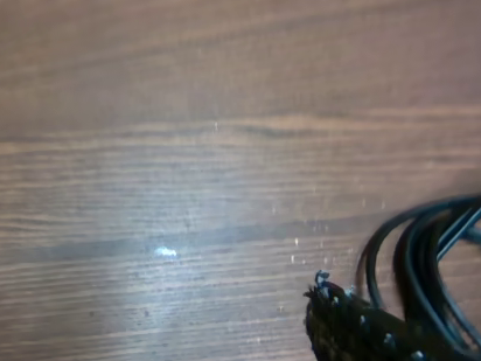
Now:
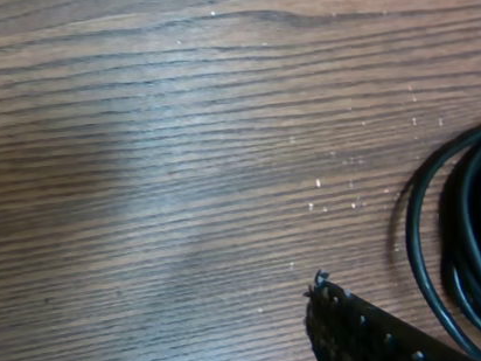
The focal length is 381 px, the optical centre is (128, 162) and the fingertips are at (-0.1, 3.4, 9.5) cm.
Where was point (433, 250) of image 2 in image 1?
[394, 303]
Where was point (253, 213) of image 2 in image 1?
[249, 259]
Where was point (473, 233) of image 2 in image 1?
[418, 283]
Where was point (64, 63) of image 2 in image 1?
[118, 149]
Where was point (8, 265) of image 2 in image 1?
[67, 282]
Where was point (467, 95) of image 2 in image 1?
[399, 187]
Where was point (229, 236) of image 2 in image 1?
[231, 275]
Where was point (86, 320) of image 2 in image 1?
[121, 333]
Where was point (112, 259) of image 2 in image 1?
[143, 285]
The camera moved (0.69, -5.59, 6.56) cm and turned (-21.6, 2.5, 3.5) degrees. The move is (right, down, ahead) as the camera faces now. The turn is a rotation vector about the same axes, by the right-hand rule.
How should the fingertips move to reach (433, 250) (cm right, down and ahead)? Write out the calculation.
In image 1: (394, 303)
Lens distortion: small
Without the rotation = (394, 303) rotated by (21.6, -2.5, -3.5) degrees = (360, 137)
Shift in y = 137 − 250 = -113 px
Pixels from centre = 137 − 162 = -25 px
Depth = (focal length × move down − pixels from centre × move ahead) ÷ shift = (381 × (-5.59) − (-25) × 6.56) ÷ (-113) = (-2129.79 − (-164)) ÷ (-113) = -1965.79 ÷ (-113) = 17.4 cm
Right of the camera ≈ 14.2 cm
Down from the camera ≈ 4.1 cm
From the fingertips = (right, down, depth) − fingertips = (14.2, 4.1, 17.4) − (-0.1, 3.4, 9.5) = (14.3, 0.7, 7.9) cm
Would the fingertips close on that exact spot? no
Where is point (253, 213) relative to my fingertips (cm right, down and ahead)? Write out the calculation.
In image 1: (249, 259)
Lens distortion: small
Without the rotation = (249, 259) rotated by (21.6, -2.5, -3.5) degrees = (230, 106)
Shift in y = 106 − 213 = -107 px
Pixels from centre = 106 − 162 = -56 px
Depth = (focal length × move down − pixels from centre × move ahead) ÷ shift = (381 × (-5.59) − (-56) × 6.56) ÷ (-107) = (-2129.79 − (-367.36)) ÷ (-107) = -1762.43 ÷ (-107) = 16.5 cm
Right of the camera = (x − centre x) × depth ÷ focal length = (253 − 128) × 16.5 ÷ 381 = 5.4 cm
Down from the camera = (y − centre y) × depth ÷ focal length = (213 − 162) × 16.5 ÷ 381 = 2.2 cm
From the fingertips = (right, down, depth) − fingertips = (5.4, 2.2, 16.5) − (-0.1, 3.4, 9.5) = (5.5, -1.2, 7.0) cm
Would the fingertips close on that exact spot? no
